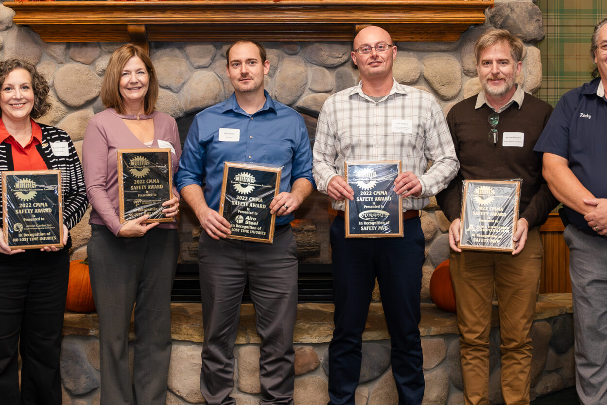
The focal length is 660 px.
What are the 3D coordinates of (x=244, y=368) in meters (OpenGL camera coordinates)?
(-0.27, -0.76, -3.11)

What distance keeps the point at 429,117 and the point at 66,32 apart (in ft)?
6.91

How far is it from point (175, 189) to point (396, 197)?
0.96m

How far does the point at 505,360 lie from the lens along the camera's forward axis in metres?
2.90

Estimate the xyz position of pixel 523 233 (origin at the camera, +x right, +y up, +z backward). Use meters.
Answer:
(0.88, -0.12, -2.65)

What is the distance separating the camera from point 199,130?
2.84 meters

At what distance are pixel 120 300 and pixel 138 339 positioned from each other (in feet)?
0.71

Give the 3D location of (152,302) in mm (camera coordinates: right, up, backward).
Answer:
(-638, -416, -2842)

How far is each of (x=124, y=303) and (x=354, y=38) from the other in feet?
5.48

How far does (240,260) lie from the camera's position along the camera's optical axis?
2.82 metres

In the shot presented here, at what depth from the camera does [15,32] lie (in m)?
3.77

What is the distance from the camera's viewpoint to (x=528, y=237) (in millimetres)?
2790

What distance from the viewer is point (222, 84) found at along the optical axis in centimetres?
379

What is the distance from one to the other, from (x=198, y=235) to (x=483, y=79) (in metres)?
1.50

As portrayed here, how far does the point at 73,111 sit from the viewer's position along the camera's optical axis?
3.82 metres

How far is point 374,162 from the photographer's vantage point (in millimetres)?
2631

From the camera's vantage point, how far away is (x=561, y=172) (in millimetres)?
2547

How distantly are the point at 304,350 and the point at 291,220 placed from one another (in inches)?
26.1
